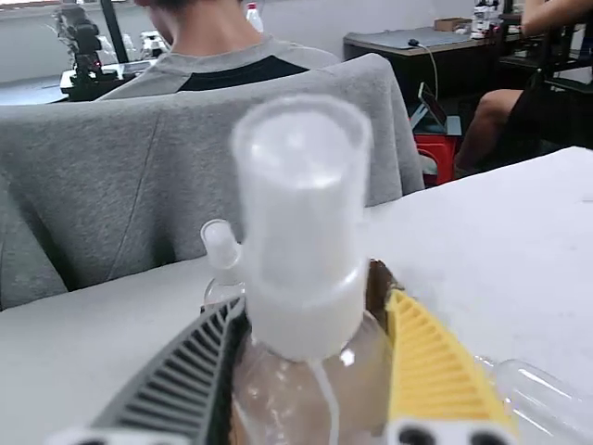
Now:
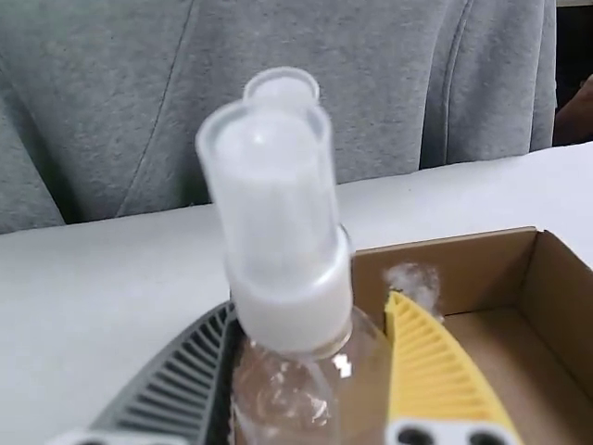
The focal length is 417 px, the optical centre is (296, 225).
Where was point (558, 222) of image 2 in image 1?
[413, 246]
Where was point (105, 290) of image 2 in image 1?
[110, 332]
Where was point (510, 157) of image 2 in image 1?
[388, 202]
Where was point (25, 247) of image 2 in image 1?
[43, 311]
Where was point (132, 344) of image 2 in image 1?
[136, 363]
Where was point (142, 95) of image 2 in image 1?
[122, 195]
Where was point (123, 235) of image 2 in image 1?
[115, 292]
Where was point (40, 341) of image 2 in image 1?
[72, 371]
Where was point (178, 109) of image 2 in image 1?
[148, 200]
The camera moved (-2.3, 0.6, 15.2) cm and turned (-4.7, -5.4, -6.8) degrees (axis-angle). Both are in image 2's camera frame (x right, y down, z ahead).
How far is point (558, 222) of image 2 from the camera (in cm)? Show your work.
Same point in image 1: (413, 246)
Lens distortion: small
With the camera's turn undone = (413, 246) rotated by (4.7, 5.4, 6.8) degrees = (455, 228)
Parallax in x = 455 - 558 = -103 px
Pixels from centre = 455 - 296 = 159 px
Depth = (focal length · move right - pixels from centre · move ahead) / parallax = (417 · (-2.3) - 159 · 15.2) / (-103) = (-959.1 - 2416.8) / (-103) = -3375.9 / (-103) = 32.8 cm
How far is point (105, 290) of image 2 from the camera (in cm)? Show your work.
Same point in image 1: (110, 332)
Lens distortion: small
With the camera's turn undone = (110, 332) rotated by (4.7, 5.4, 6.8) degrees = (149, 274)
Parallax in x = 149 - 105 = 44 px
Pixels from centre = 149 - 296 = -147 px
Depth = (focal length · move right - pixels from centre · move ahead) / parallax = (417 · (-2.3) - (-147) · 15.2) / 44 = (-959.1 - (-2234.4)) / 44 = 1275.3 / 44 = 29.0 cm
